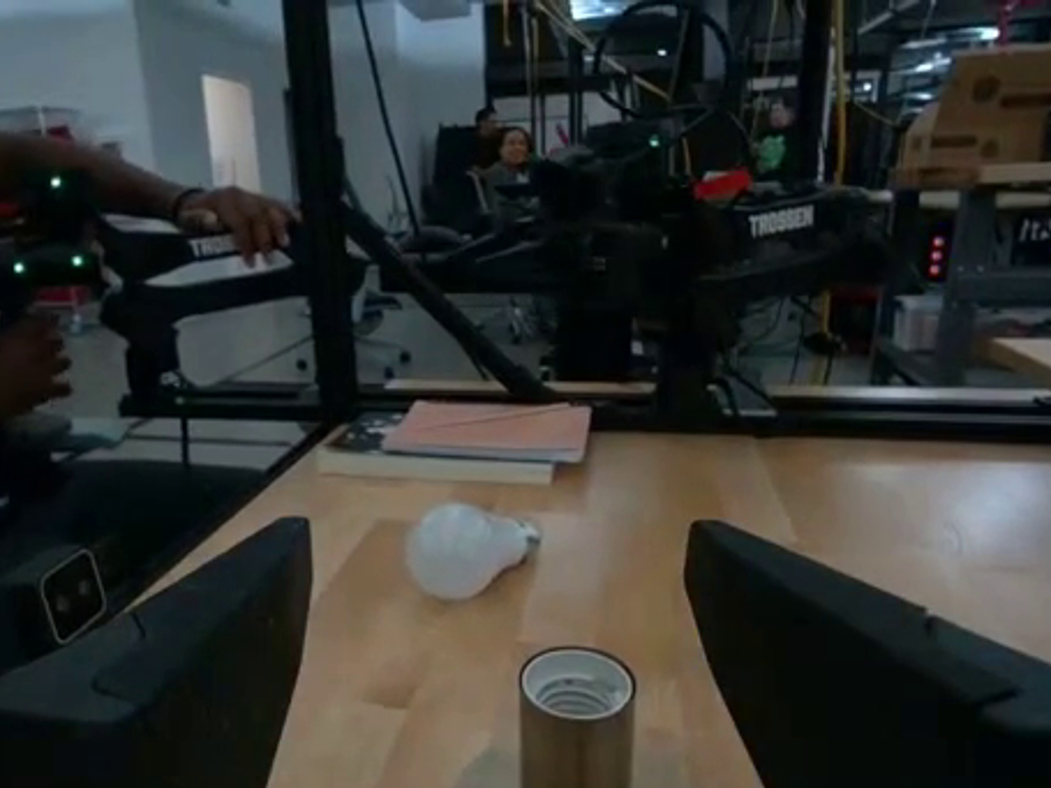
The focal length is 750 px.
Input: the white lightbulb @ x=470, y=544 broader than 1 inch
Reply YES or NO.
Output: YES
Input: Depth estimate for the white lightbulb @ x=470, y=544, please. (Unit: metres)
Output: 0.452 metres
